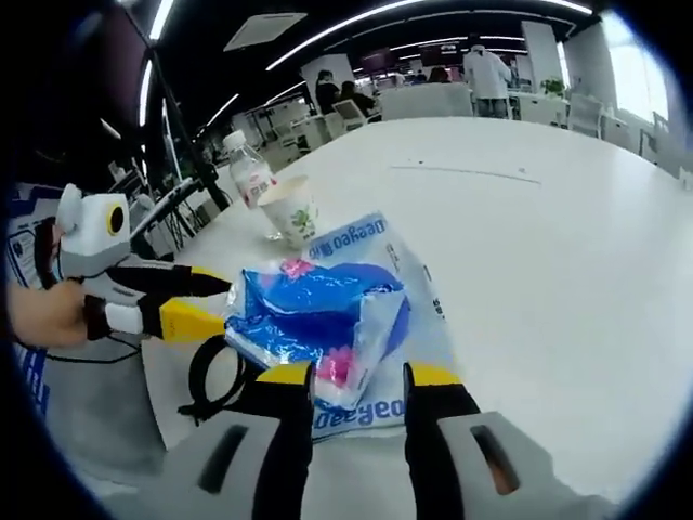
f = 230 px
### what is distance of the round white table at pixel 541,250 to the camera
Give it in cm. No need to be exact. Answer in JSON.
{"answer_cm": 18}

### How much deeper does the spot at pixel 221,108 sit in the image than the spot at pixel 384,398? Give it in cm. No need to be exact. Answer in JSON.
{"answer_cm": 351}

### The spot at pixel 221,108 from the spot at pixel 265,242, distance? Give it in cm. No need to be exact. Answer in JSON.
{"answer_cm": 564}

### Where along the depth axis is the spot at pixel 265,242, counting from the camera? Give it in cm. No need to be exact. Answer in JSON.
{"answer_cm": 34}

### What distance separates the spot at pixel 491,128 from the camera? Give it in cm. No need to be exact. Answer in JSON.
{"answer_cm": 53}

